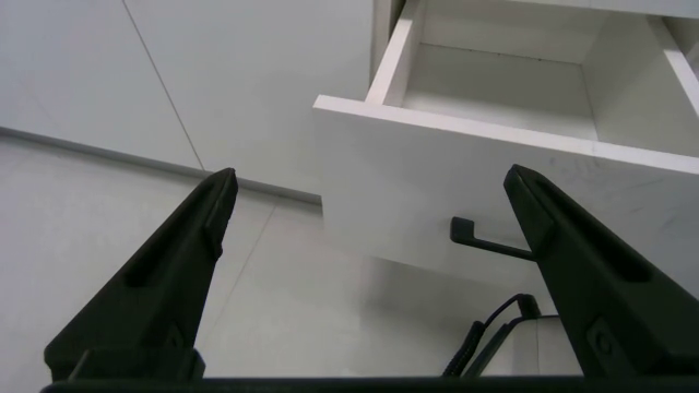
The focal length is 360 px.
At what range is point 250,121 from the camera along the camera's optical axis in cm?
65.2

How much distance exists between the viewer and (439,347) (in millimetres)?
655

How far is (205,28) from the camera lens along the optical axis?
1.760 ft

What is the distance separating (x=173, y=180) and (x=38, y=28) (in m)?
0.384

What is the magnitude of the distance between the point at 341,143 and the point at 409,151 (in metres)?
0.057

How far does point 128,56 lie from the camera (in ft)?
2.033

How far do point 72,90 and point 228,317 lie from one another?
56.0cm

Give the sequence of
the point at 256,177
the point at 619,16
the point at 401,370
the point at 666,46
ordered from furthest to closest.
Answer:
the point at 256,177 > the point at 401,370 > the point at 619,16 > the point at 666,46

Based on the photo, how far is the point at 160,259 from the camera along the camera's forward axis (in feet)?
0.293

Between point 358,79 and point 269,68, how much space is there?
144mm

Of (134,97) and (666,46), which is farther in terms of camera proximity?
(134,97)

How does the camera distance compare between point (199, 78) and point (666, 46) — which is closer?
point (666, 46)

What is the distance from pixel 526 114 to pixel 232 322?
62.8 centimetres

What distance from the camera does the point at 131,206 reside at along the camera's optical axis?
0.864 m

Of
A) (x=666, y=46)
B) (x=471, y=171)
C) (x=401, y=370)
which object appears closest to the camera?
(x=471, y=171)

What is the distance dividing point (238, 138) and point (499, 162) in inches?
21.33

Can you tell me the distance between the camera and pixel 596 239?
3.66 inches

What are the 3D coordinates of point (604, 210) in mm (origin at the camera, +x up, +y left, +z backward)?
(-4, -198, -278)

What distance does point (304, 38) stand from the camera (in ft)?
1.655

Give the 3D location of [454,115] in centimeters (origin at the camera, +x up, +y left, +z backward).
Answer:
(13.4, -15.9, -53.8)

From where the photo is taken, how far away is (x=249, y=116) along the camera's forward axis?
0.644m

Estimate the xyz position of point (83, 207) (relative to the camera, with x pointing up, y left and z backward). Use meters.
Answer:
(-0.008, 0.640, -0.867)

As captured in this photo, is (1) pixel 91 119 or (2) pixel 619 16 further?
(1) pixel 91 119
